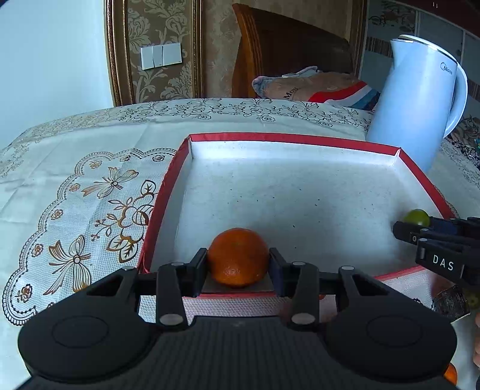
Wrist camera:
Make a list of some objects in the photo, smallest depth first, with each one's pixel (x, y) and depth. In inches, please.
1. white box with red edges: [329, 204], 9.1 in
2. white light switch: [146, 52], 25.4 in
3. white light switch: [157, 49], 26.3 in
4. white light switch: [172, 54], 28.4 in
5. wooden bed headboard: [272, 44], 39.3 in
6. pillow: [309, 84], 39.9 in

